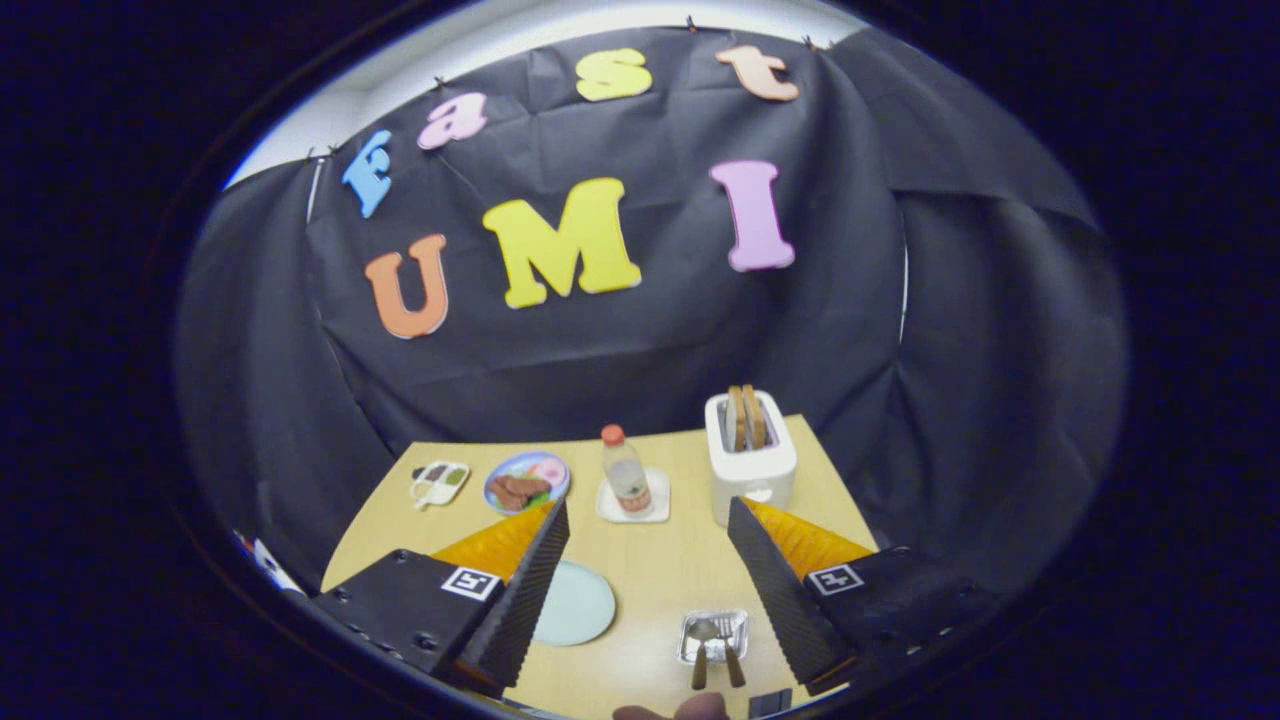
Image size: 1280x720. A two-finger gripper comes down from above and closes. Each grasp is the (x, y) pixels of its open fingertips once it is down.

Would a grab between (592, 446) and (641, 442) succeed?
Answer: Yes

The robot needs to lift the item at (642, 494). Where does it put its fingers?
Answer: [[593, 444], [640, 440]]

